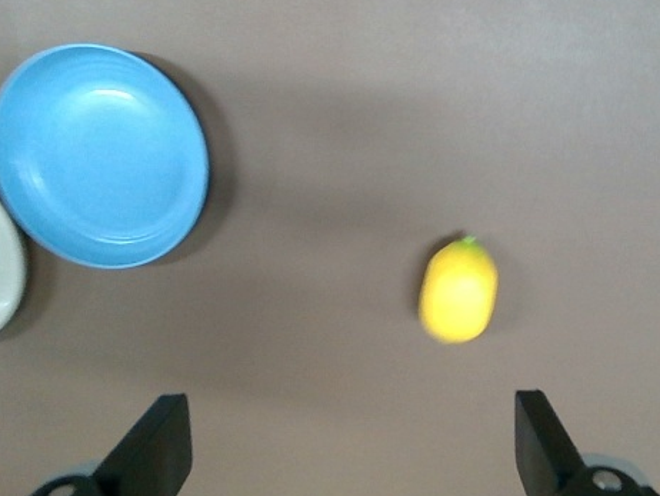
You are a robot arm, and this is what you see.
the blue plate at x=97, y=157 lateral offset from the fingertips:
left: 25.2 cm
the lemon lateral offset from the fingertips:
right: 6.7 cm
fingertip plane to the blue plate:
34.7 cm
TCP to the lemon along tool axis:
26.4 cm
vertical error from the tool axis to the blue plate, wrist view:
up: 5.7 cm
